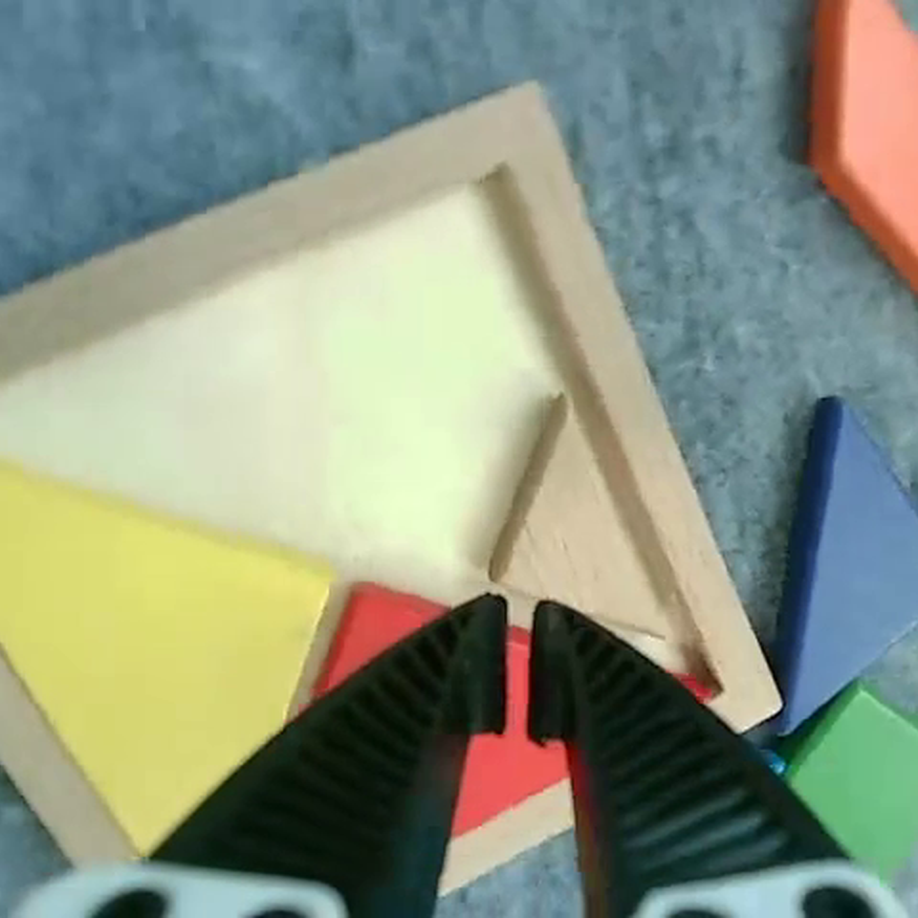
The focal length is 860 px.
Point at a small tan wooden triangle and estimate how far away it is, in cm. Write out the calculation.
Location: (567, 549)
Opposite edges: (491, 573), (619, 513)
Size in the image = √((619 − 491)² + (573 − 513)²) = 141 px
Real size ≈ 2.5 cm
Depth = focal length × real size ÷ size in the image = 860 × 2.5 ÷ 141 = 15.2 cm
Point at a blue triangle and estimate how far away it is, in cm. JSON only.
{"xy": [869, 572], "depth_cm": 16.1}
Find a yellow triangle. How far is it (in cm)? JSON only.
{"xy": [157, 639], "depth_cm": 13.5}
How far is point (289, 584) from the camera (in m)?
0.138
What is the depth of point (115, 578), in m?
0.133
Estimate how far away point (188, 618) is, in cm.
13.6
